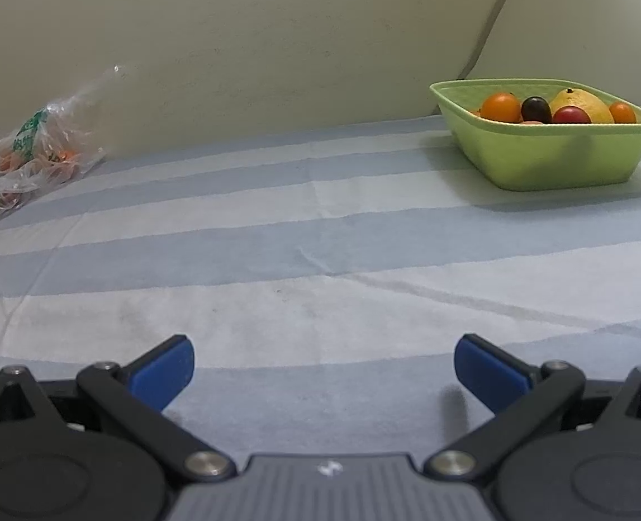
Is the distance from the camera to the spot at column 639, row 317 greater than the distance to the spot at column 157, row 376? True or false?
true

Report the depth difference of the spot at column 284, row 100 with respect to the spot at column 621, row 122. I need it in centimeters. Reply in plain English.
It's 20.8 cm deeper.

Could you estimate how far the spot at column 330, row 107 is from the camera in centimeters? Reply in plain English.
I'd estimate 47.3 cm.

Is the spot at column 513, row 10 nearer to the camera than the spot at column 263, row 385, or the other way round? Reply in plain English.
Pretty sure it's the spot at column 263, row 385.

